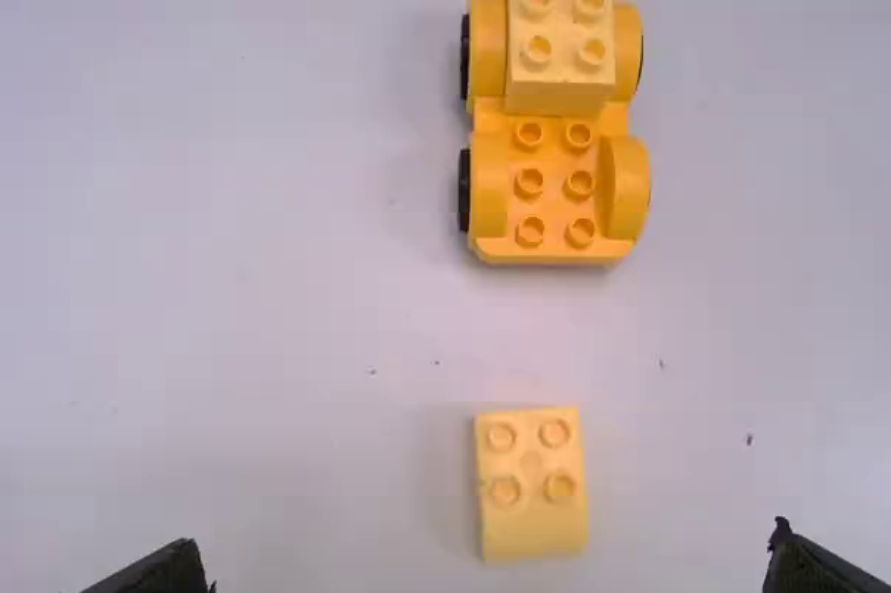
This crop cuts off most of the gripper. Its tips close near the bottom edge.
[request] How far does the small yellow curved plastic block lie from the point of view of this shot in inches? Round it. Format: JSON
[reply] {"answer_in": 7}
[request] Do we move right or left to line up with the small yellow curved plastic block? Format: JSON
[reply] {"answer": "right"}
